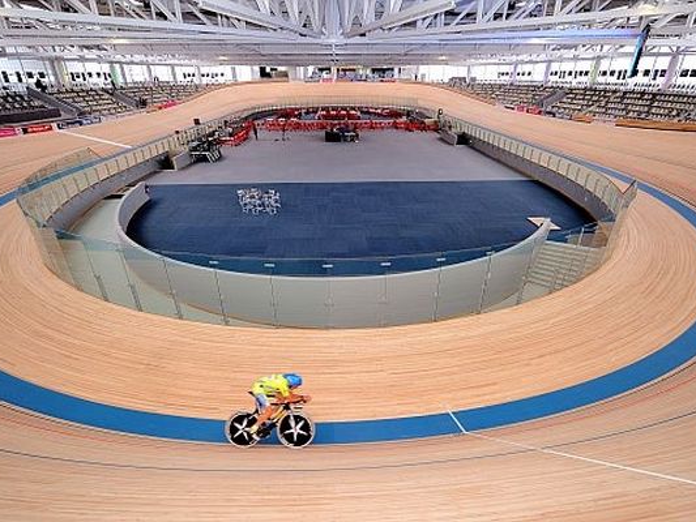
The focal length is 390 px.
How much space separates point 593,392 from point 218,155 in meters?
21.5

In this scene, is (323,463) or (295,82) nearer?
(323,463)

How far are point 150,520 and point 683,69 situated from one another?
48326 mm

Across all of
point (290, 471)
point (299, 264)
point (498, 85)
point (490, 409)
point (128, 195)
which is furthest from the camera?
point (498, 85)

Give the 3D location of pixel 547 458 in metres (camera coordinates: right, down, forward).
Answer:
(1.67, 1.65, 3.22)

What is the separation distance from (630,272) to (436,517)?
242 inches

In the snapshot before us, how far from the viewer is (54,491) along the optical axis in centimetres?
293

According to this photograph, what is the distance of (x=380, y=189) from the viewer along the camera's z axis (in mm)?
16305

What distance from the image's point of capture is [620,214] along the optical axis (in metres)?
8.35

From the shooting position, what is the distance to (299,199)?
1517 centimetres

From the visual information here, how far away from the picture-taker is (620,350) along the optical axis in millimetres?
4947

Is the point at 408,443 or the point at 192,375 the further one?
the point at 192,375

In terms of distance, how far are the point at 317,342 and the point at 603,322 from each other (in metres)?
4.05

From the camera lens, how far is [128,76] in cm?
5325

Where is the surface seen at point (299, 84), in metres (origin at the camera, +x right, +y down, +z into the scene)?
(-5.27, -19.30, 42.24)

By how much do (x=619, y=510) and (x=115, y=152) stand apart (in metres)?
20.2

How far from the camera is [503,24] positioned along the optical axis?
1329cm

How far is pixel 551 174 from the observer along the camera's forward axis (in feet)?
52.7

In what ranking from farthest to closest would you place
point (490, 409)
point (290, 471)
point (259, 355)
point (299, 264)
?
point (299, 264) → point (259, 355) → point (490, 409) → point (290, 471)

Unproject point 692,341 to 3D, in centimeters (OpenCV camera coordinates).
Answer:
(454, 106, 507)

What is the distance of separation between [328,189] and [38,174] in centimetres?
955

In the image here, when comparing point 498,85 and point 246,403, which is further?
point 498,85

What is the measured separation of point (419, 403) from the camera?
4254mm
